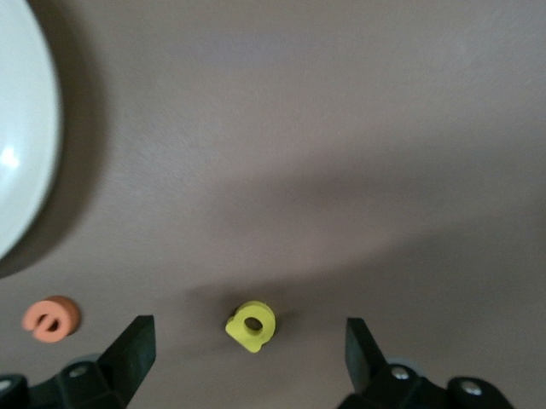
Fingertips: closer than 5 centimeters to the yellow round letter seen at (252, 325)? Yep
